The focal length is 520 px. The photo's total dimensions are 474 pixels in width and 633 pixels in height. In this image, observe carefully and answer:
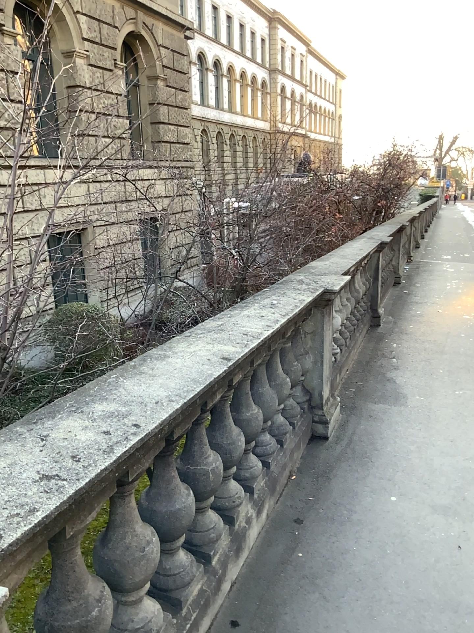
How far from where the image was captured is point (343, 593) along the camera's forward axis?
7.08 feet

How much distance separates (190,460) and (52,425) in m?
0.76

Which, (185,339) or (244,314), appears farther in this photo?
(244,314)

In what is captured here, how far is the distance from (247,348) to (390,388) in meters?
2.77

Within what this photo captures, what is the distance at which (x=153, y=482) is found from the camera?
1.68 metres

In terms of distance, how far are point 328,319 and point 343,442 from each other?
824 millimetres

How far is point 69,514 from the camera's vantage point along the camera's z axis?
1094 mm

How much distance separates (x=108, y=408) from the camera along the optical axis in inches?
54.0

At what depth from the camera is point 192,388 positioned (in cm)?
157

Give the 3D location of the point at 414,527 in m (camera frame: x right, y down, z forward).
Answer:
(0.89, 1.08, 2.59)

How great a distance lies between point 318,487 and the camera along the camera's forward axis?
293 cm

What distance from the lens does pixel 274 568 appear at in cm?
229

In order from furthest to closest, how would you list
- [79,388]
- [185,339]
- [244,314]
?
[244,314] > [185,339] > [79,388]

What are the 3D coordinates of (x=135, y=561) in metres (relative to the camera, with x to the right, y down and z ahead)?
(-0.30, 0.75, 1.57)

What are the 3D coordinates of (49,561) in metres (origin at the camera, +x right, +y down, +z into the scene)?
(-0.45, 0.60, 1.25)

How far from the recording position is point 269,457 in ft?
9.22

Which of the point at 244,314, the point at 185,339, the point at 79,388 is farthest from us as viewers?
the point at 244,314

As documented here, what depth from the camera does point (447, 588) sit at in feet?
7.19

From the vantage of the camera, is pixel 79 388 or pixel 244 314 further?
pixel 244 314

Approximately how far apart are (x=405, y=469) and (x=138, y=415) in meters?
2.27

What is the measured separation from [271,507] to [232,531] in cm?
49

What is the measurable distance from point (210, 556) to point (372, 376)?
9.63 ft
